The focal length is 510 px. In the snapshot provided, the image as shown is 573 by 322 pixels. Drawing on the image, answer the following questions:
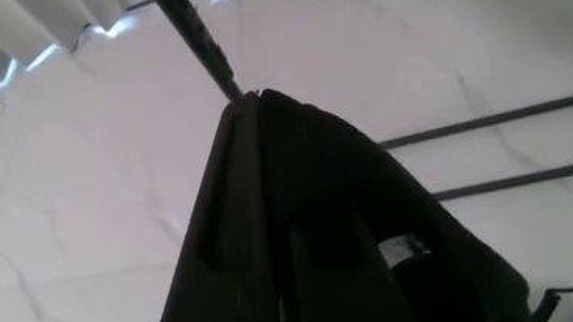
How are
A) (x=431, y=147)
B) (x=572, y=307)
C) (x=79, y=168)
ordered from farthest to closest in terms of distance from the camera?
1. (x=79, y=168)
2. (x=431, y=147)
3. (x=572, y=307)

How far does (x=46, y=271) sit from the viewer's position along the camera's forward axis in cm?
124.8

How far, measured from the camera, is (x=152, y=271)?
116.3cm

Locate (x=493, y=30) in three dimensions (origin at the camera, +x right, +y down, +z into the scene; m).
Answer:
(0.457, -0.293, 1.183)

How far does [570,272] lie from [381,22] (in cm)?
67.7

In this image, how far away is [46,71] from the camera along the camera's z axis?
156.8 centimetres

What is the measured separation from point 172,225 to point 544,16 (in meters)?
0.954

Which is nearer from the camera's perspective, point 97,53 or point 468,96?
point 468,96

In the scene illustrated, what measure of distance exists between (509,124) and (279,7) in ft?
2.189

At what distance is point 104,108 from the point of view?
1428 millimetres

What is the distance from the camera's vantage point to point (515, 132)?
42.00 inches

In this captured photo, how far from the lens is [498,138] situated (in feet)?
3.514

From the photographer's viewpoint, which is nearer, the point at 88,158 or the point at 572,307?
the point at 572,307

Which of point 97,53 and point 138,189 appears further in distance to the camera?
point 97,53

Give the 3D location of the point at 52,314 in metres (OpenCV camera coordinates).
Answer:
(-0.570, 0.378, 1.194)

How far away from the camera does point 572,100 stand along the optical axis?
1.057 m

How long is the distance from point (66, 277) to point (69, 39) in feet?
2.568

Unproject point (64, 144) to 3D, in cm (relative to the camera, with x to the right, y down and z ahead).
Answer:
(-64.8, -4.5, 141.4)

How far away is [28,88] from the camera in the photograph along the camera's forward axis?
1559mm

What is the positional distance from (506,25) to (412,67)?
0.218 meters

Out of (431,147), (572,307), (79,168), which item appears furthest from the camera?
(79,168)

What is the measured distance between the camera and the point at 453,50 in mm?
1190

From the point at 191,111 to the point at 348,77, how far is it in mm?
414
